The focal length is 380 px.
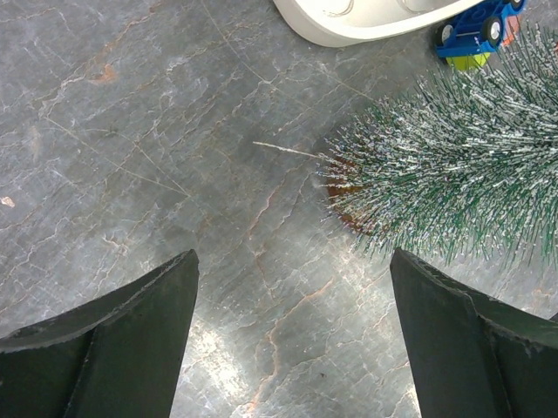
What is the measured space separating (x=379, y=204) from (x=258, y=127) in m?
0.144

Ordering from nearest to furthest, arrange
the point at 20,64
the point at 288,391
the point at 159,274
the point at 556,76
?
the point at 159,274 → the point at 556,76 → the point at 20,64 → the point at 288,391

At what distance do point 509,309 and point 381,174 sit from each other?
0.167 meters

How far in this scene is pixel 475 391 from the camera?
3.03 inches

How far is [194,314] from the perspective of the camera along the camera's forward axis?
334mm

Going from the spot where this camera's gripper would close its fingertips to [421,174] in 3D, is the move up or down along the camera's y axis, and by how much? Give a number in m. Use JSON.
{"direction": "up", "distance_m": 0.039}

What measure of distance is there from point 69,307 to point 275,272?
172mm

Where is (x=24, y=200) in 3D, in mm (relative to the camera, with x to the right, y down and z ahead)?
(-199, -7, 306)

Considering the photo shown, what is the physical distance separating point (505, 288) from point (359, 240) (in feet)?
0.620

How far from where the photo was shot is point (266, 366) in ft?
1.139

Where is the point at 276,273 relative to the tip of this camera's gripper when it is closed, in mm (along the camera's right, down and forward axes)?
(-8, 41, 201)

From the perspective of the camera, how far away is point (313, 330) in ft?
1.173

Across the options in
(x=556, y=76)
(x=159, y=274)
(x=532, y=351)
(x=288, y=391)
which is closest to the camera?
(x=532, y=351)

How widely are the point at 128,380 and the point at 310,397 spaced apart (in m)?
0.309

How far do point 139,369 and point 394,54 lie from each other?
0.380 m

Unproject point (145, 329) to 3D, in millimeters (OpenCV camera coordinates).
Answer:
(-34, 31, 97)

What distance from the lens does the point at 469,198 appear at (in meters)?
0.198

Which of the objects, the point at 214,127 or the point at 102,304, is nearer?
the point at 102,304

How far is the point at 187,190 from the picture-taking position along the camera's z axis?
0.333 meters

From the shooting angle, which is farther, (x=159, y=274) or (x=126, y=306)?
(x=159, y=274)

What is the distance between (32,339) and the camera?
2.70 inches

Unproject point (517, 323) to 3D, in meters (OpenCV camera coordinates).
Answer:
(0.049, 0.024, 0.074)

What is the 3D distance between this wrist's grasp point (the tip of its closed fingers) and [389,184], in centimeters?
11.9

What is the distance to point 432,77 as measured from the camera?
39.0 cm

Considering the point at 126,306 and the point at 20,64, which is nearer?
the point at 126,306

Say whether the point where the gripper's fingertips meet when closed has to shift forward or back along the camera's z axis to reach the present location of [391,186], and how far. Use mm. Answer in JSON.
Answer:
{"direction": "forward", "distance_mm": 92}

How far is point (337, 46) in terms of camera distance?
0.348 metres
